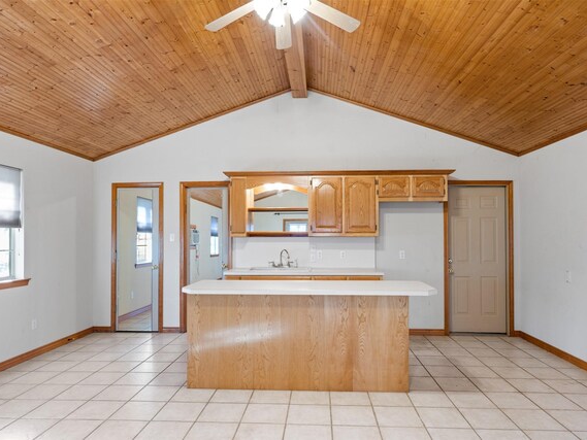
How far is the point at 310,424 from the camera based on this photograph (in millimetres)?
2585

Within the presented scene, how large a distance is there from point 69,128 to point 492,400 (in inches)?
196

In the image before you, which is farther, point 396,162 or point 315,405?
point 396,162

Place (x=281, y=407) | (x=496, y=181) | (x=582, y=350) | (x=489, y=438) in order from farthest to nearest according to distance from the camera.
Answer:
(x=496, y=181) > (x=582, y=350) > (x=281, y=407) > (x=489, y=438)

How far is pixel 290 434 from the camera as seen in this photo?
2466 mm

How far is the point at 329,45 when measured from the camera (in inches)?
146

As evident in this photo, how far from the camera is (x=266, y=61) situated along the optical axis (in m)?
4.11

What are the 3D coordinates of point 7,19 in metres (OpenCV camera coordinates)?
(-1.87, -1.32, 2.46)

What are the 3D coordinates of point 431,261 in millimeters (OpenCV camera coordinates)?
(1875, 559, 4844)

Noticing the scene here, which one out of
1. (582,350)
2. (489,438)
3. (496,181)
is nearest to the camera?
(489,438)

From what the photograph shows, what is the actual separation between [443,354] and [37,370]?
4223 mm

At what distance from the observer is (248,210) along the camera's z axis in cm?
482

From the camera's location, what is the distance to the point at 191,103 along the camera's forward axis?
4.56 m

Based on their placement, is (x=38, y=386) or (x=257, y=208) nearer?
(x=38, y=386)

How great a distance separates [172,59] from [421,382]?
12.4 ft

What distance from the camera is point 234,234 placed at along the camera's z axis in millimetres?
4807

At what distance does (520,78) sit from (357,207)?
2.20m

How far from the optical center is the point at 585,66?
2661 mm

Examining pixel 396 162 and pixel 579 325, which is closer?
pixel 579 325

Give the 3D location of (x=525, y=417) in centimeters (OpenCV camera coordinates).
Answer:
(172, 147, 263)

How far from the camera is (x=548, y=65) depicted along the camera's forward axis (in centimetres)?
279

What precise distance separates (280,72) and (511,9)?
270cm

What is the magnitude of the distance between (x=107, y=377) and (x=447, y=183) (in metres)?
4.34
